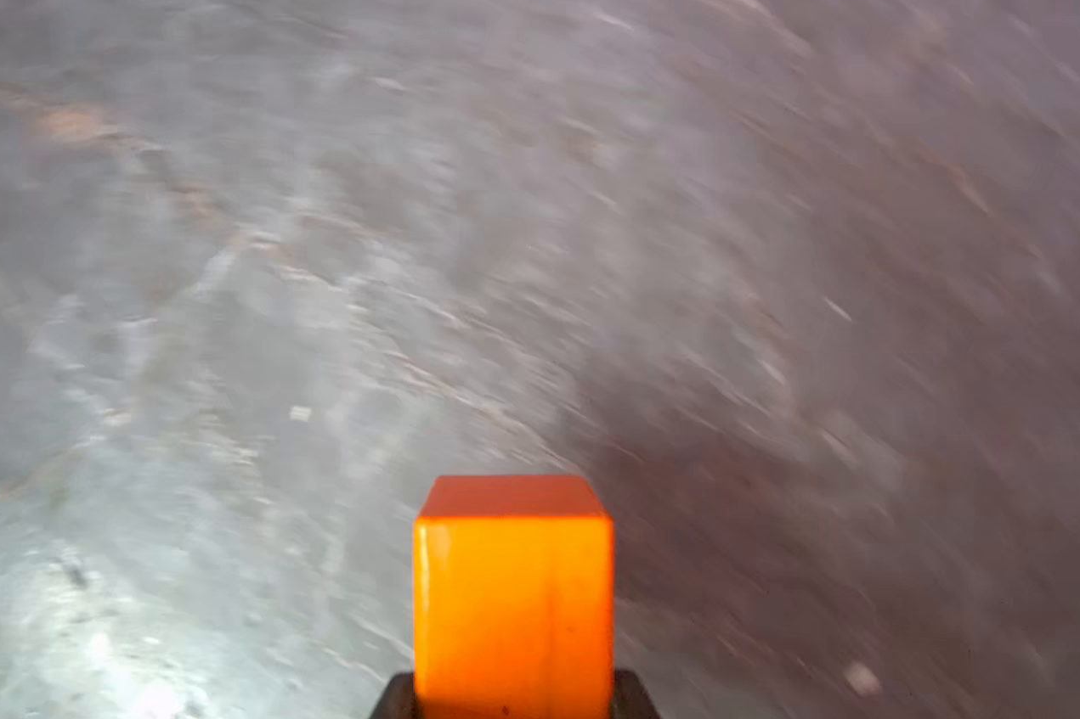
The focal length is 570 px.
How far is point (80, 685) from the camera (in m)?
0.149
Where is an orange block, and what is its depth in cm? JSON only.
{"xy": [514, 536], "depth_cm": 8.3}
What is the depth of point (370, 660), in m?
0.153
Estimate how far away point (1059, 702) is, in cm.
15.9
